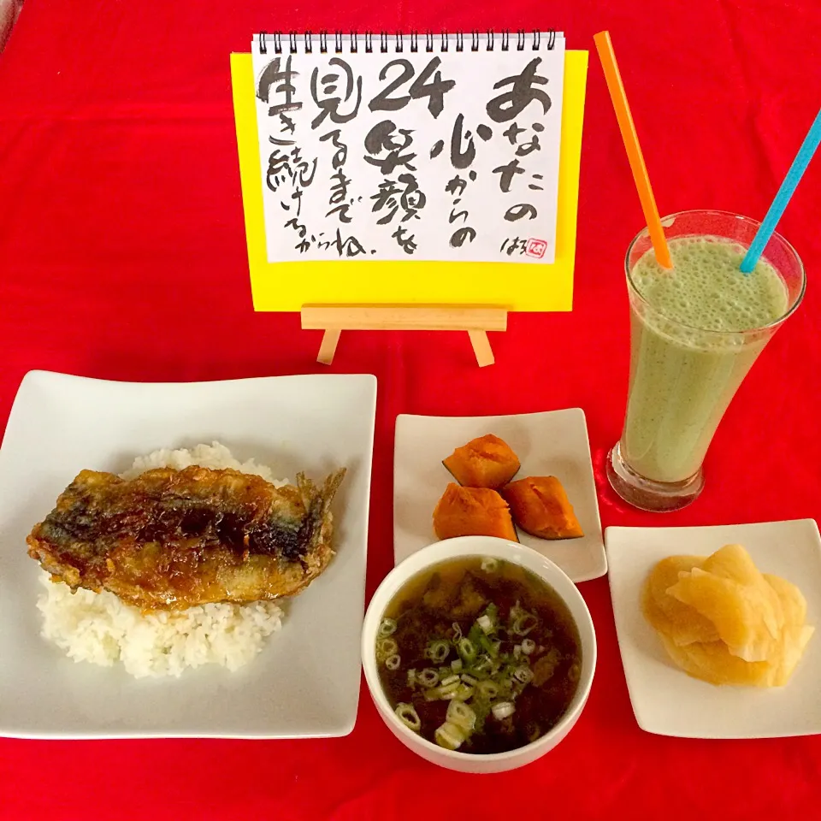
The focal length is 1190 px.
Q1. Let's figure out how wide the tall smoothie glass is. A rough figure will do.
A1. 72 mm

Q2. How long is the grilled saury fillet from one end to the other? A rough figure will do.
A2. 176 mm

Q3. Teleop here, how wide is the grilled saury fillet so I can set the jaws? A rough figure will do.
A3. 79 mm

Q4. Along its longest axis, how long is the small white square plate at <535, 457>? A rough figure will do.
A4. 128 mm

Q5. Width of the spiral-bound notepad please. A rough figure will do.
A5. 175 mm

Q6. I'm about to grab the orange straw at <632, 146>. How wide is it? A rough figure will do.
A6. 8 mm

